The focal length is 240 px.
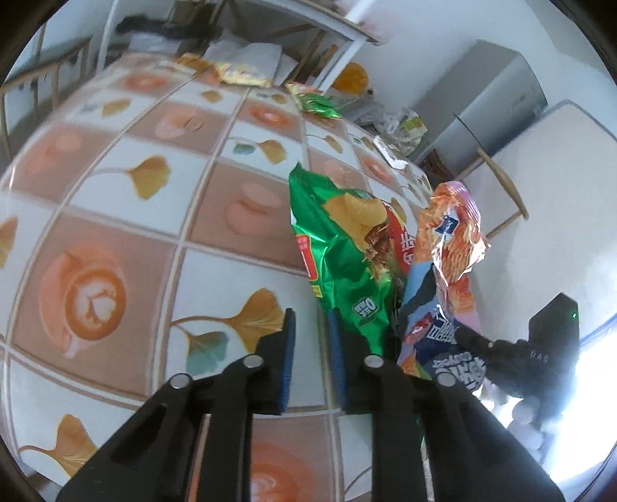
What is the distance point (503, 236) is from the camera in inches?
43.74

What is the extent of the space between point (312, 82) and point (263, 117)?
1423 mm

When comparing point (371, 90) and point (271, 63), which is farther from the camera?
point (371, 90)

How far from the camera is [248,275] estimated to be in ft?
0.488

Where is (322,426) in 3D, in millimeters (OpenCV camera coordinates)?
(9, 100, 116)

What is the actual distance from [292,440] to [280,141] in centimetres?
29.3

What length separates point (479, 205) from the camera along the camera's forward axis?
1.343 m

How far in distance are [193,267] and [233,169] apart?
10.7 centimetres

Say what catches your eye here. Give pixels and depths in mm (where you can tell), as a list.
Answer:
- red wrapper (401,243)
- table (116,232): 112 mm
- green chip bag (343,247): 131 mm
- grey cabinet (498,104)

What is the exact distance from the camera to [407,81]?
1.527m

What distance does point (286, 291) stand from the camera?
0.157 metres

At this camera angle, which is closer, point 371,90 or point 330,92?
point 330,92

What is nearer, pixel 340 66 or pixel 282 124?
pixel 282 124

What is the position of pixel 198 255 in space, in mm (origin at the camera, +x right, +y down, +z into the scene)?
(-69, -3, 137)

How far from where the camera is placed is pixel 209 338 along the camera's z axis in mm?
115

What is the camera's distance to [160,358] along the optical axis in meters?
0.095

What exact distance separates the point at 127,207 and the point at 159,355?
3.94 inches

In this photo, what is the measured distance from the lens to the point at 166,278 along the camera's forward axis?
11.8 centimetres
